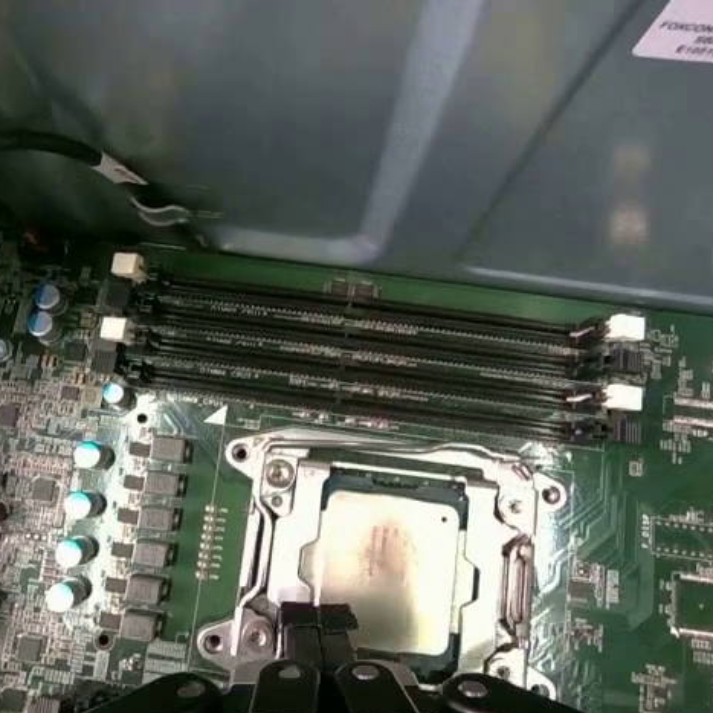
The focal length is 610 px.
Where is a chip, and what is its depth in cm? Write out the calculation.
Location: (144, 588)
Edges: (127, 589), (165, 589)
Size in the image = 165 - 127 = 38 px
True size ≈ 1.1 cm
Distance from the camera = focal length × true size / size in the image = 610 × 1.1 / 38 = 17.7 cm
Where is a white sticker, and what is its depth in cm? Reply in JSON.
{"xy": [707, 31], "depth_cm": 8.8}
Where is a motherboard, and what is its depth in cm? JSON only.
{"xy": [513, 474], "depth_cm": 17.9}
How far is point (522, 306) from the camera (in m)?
0.190
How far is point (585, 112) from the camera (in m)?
0.109
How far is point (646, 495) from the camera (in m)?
0.180
